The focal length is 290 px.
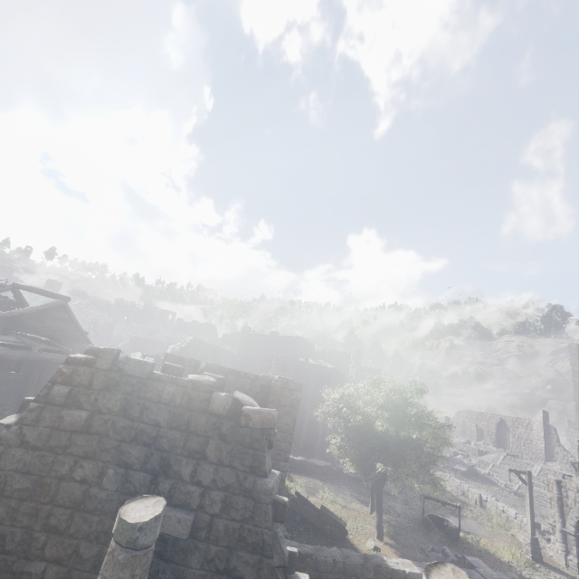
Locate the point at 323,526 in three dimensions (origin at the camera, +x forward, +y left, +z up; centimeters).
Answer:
(1447, -170, -1182)

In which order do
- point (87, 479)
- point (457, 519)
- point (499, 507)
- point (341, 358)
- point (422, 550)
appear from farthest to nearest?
point (341, 358) → point (499, 507) → point (457, 519) → point (422, 550) → point (87, 479)

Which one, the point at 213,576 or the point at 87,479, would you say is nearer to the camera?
the point at 213,576

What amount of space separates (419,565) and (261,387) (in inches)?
370

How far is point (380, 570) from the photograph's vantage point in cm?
1101

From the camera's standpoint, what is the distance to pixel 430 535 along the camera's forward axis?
17484 millimetres

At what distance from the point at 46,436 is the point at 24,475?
2.33 feet

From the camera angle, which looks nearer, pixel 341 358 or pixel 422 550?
pixel 422 550

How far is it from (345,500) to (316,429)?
1195 cm

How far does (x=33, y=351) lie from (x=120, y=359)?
13.4m

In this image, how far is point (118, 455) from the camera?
18.7 ft

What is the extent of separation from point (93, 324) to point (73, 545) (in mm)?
89889

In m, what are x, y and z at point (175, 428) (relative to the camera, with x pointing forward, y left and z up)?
(5.90, 2.33, -2.83)

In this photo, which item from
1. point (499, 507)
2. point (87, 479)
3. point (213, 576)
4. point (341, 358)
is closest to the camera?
point (213, 576)

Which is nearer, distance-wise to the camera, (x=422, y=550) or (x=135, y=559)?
(x=135, y=559)

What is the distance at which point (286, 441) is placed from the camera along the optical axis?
11664 mm

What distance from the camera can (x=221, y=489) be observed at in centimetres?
561

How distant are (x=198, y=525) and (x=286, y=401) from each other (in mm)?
6882

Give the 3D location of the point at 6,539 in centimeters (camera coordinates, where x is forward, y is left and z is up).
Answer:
(523, 511, -452)

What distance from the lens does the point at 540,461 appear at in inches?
1403

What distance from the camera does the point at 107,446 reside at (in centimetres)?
575

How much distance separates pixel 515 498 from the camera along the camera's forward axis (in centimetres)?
2902

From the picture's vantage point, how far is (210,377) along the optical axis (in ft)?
20.8
